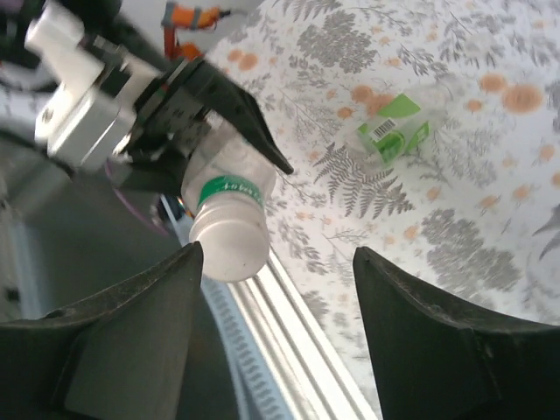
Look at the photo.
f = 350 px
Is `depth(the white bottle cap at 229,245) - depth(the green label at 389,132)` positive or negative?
Negative

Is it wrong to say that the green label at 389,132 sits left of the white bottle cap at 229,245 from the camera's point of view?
Yes

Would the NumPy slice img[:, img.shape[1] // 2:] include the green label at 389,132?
Yes

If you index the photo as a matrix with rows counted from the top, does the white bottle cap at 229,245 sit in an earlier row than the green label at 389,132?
No

